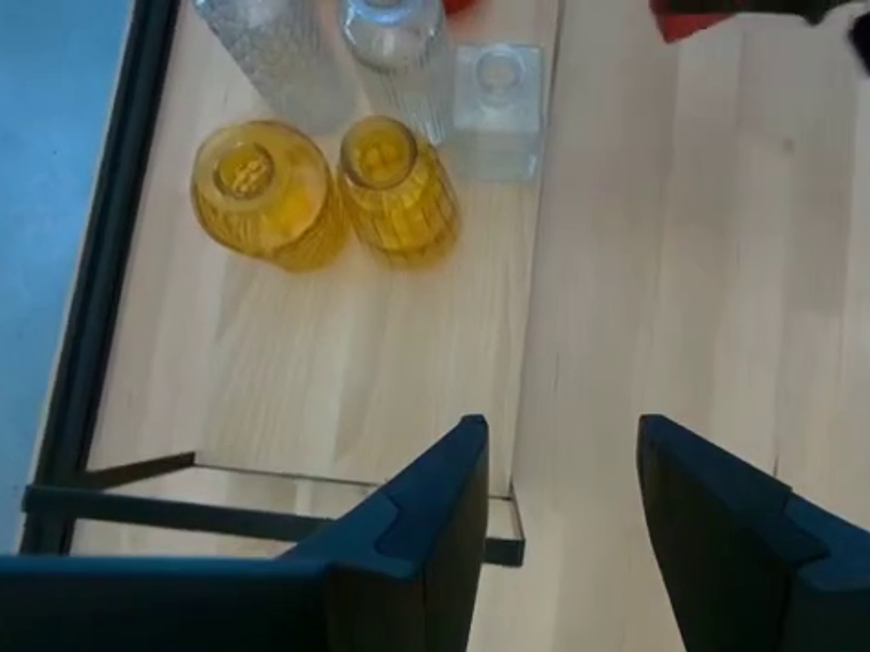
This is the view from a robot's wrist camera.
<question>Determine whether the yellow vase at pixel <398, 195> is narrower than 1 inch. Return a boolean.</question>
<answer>False</answer>
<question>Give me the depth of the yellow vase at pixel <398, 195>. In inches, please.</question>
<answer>Around 11.2 inches.</answer>
